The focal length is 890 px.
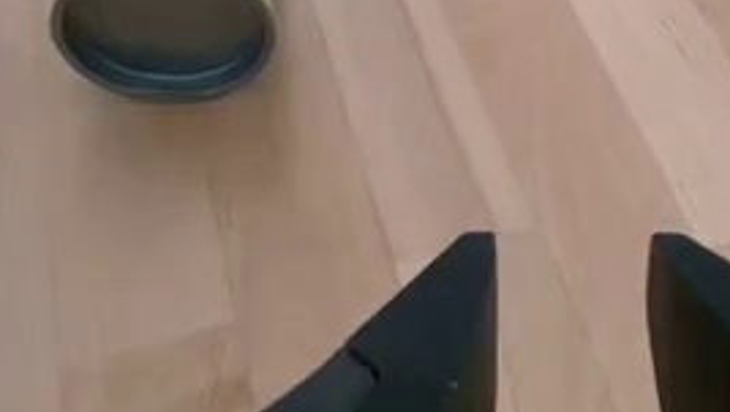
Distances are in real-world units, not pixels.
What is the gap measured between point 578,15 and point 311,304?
14.7cm

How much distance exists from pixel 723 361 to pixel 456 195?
0.201 metres

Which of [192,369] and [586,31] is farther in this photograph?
[586,31]

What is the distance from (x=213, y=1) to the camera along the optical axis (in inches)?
10.68

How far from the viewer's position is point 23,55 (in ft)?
1.037

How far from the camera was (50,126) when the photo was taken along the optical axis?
0.299 meters

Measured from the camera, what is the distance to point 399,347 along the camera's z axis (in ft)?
0.251

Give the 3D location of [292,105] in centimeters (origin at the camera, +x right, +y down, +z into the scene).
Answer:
(-2.3, -3.4, 30.1)

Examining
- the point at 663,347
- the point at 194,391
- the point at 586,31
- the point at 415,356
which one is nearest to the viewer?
the point at 415,356

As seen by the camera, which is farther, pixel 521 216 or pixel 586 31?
pixel 586 31

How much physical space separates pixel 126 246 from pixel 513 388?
0.119 m

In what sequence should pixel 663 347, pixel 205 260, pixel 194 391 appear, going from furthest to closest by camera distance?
pixel 205 260 > pixel 194 391 > pixel 663 347

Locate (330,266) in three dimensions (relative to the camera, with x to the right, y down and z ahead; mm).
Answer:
(-9, 17, 267)

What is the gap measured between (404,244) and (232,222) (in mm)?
52

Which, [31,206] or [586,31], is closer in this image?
[31,206]

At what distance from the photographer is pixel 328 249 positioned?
27.1 cm

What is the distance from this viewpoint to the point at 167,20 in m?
0.279

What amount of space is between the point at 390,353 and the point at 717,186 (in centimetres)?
23.0

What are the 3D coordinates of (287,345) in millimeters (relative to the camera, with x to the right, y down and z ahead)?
(-20, 38, 255)

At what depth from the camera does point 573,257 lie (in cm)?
26.5

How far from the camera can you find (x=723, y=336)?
78 mm

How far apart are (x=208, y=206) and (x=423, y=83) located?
82 mm

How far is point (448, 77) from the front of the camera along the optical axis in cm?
30.5
